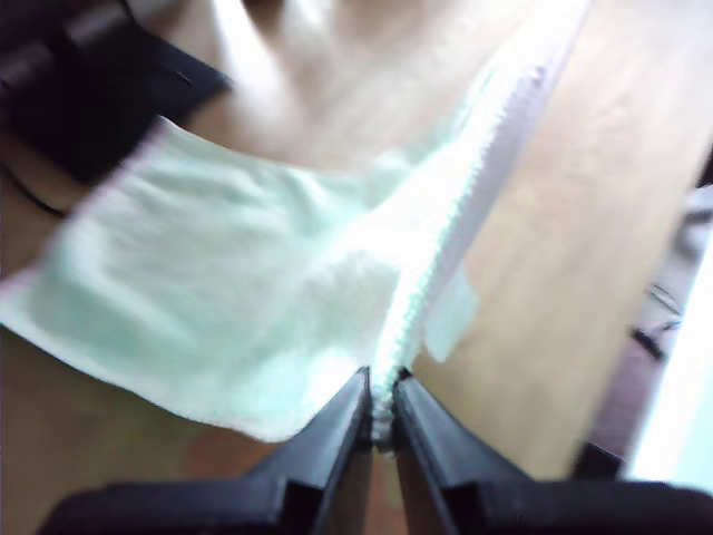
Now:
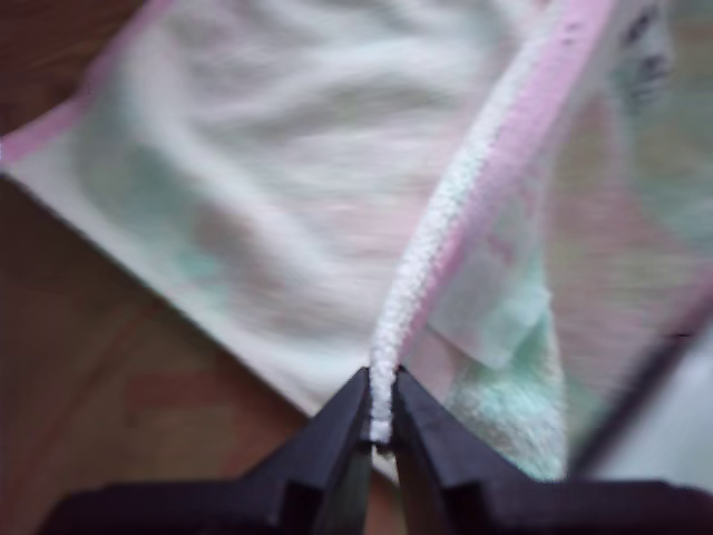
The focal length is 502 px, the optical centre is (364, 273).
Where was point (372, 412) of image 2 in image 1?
moved
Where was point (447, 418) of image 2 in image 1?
on the gripper
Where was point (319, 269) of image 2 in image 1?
hidden
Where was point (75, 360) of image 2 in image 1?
hidden
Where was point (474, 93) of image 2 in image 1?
[478, 263]
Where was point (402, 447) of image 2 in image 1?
on the gripper
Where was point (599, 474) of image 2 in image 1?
hidden
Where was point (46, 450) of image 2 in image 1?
out of view
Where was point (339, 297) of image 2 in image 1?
hidden
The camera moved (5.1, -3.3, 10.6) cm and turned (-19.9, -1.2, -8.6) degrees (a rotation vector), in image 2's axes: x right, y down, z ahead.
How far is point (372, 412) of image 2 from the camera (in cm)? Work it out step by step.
In image 1: it moved, so can't triangulate
Estimated depth ~ 11.9 cm
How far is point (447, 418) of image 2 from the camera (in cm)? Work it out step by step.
In image 1: it moves with the camera, so can't triangulate
Estimated depth ~ 10.0 cm
